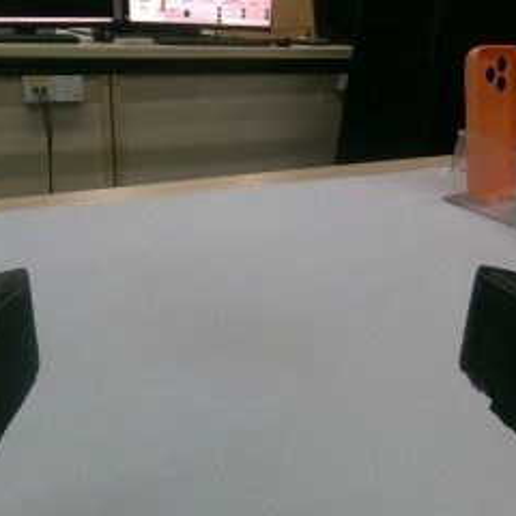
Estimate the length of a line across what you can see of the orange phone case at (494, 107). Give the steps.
Physical size: about 15.6 cm
Endpoints: (494, 46), (494, 198)
Size in the image = 198 - 46 = 152 px
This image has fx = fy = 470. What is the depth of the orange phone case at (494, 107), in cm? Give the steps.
Distance = focal length * physical size / size in the image = 470 * 15.6 / 152 = 48.2 cm
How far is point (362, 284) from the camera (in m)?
0.332
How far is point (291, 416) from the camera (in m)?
0.221
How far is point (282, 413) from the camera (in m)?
0.222
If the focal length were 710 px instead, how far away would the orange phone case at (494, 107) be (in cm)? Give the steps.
Distance = focal length * physical size / size in the image = 710 * 15.6 / 152 = 72.9 cm
